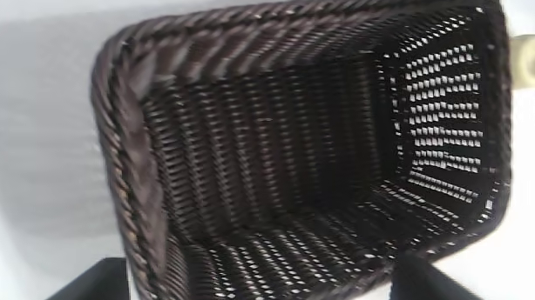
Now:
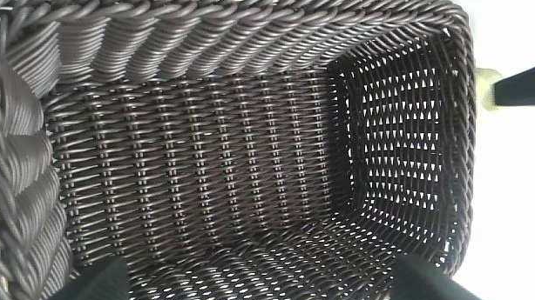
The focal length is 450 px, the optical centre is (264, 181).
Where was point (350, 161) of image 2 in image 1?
[397, 133]
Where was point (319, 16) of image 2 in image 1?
[358, 16]
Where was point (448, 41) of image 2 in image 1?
[482, 19]
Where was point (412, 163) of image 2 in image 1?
[455, 132]
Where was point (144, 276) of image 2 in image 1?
[223, 238]
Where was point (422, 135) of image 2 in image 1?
[463, 105]
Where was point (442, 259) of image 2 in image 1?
[484, 216]
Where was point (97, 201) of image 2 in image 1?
[184, 180]
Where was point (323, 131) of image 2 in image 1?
[371, 108]
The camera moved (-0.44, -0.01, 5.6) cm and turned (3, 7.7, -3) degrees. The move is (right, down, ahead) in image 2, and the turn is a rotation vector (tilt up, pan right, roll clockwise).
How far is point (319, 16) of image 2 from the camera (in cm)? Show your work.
In image 1: (358, 16)
Lens distortion: small
Without the rotation = (358, 16) rotated by (-3, -7.7, 3) degrees = (303, 49)
Parallax in y = 49 - 16 = 33 px
Pixels from centre = 49 - 181 = -132 px
Depth = (focal length · move down - pixels from centre · move ahead) / parallax = (450 · (-0.01) - (-132) · 5.6) / 33 = (-4.5 - (-739.2)) / 33 = 734.7 / 33 = 22.3 cm
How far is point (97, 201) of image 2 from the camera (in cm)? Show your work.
In image 1: (184, 180)
Lens distortion: small
Without the rotation = (184, 180) rotated by (-3, -7.7, 3) degrees = (119, 198)
Parallax in x = 119 - 97 = 22 px
Pixels from centre = 119 - 264 = -145 px
Depth = (focal length · move right - pixels from centre · move ahead) / parallax = (450 · (-0.44) - (-145) · 5.6) / 22 = (-198 - (-812)) / 22 = 614 / 22 = 27.9 cm
